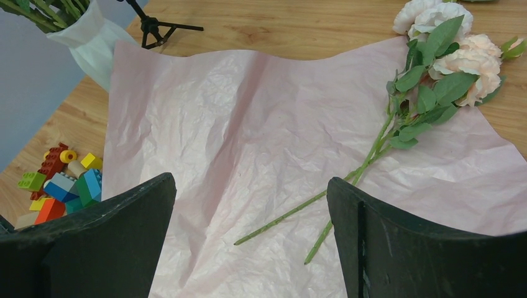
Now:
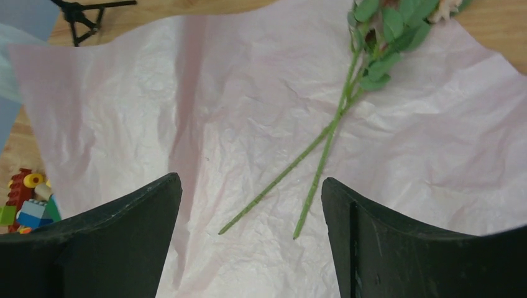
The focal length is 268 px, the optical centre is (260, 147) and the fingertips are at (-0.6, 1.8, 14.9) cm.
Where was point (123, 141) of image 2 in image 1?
[174, 139]
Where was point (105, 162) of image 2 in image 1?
[152, 153]
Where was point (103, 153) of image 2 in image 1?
[153, 145]
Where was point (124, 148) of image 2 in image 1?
[173, 146]
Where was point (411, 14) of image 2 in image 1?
[443, 96]
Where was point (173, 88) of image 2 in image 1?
[231, 106]
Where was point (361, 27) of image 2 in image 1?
[399, 96]
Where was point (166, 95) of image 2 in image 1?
[223, 111]
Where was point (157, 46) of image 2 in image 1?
[227, 70]
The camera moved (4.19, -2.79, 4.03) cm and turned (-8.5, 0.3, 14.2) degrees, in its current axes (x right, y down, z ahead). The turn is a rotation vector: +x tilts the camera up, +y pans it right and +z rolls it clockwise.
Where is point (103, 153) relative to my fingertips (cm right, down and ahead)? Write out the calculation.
In image 1: (153, 145)
Lens distortion: small
Without the rotation = (153, 145) rotated by (8.5, -0.3, -14.2) degrees = (149, 132)
Disparity in x = 149 - 103 = 46 px
Pixels from centre = 149 - 260 = -111 px
Depth = (focal length · move right - pixels from centre · move ahead) / disparity = (268 · 4.19 - (-111) · 4.03) / 46 = (1122.92 - (-447.33)) / 46 = 1570.25 / 46 = 34.1 cm
Right of the camera ≈ -20.3 cm
Down from the camera ≈ 0.8 cm
Offset = (right, down, depth) - fingertips = (-20.3, 0.8, 34.1) - (-0.6, 1.8, 14.9) = (-19.7, -1.0, 19.2) cm
Would the fingertips close on that exact spot? no
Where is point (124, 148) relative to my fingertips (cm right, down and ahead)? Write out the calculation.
In image 1: (173, 146)
Lens distortion: small
Without the rotation = (173, 146) rotated by (8.5, -0.3, -14.2) degrees = (168, 128)
Disparity in x = 168 - 124 = 44 px
Pixels from centre = 168 - 260 = -92 px
Depth = (focal length · move right - pixels from centre · move ahead) / disparity = (268 · 4.19 - (-92) · 4.03) / 44 = (1122.92 - (-370.76)) / 44 = 1493.68 / 44 = 33.9 cm
Right of the camera ≈ -17.4 cm
Down from the camera ≈ 0.2 cm
Offset = (right, down, depth) - fingertips = (-17.4, 0.2, 33.9) - (-0.6, 1.8, 14.9) = (-16.8, -1.6, 19.0) cm
Would the fingertips close on that exact spot? no
